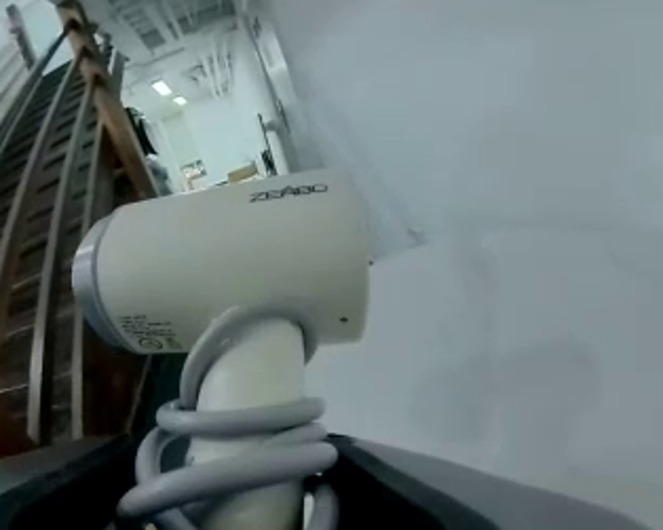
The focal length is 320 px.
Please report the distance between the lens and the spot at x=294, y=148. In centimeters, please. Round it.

Roughly 305 centimeters.

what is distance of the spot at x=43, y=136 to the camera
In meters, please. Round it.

Roughly 0.88 meters.

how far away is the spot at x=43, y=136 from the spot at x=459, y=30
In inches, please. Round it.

Roughly 57 inches.

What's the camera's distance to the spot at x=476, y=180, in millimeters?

Roughly 856 millimeters.

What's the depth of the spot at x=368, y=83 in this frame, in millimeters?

Roughly 1180 millimeters.

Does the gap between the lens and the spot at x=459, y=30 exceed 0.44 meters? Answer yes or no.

Yes.

